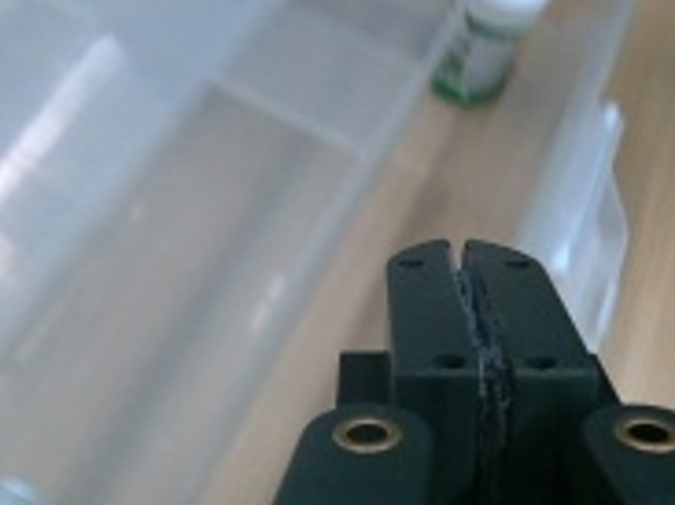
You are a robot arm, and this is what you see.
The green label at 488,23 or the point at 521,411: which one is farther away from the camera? Looking at the green label at 488,23 and the point at 521,411, the one further back is the green label at 488,23.
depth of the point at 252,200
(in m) Seen from the camera, the point at 252,200 lies at a depth of 0.306 m.
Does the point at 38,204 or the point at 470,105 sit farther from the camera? Checking the point at 38,204 against the point at 470,105, the farther from the camera turns out to be the point at 470,105.
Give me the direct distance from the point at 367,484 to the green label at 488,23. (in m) Going straight from the point at 367,484 to the green label at 488,23 covers 0.274 m.
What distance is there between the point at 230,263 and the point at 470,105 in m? A straight line from the point at 230,263 to the point at 470,105 would be 0.133 m long.
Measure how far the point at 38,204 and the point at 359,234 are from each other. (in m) The distance separating the point at 38,204 and the point at 359,234 is roughly 0.115 m.
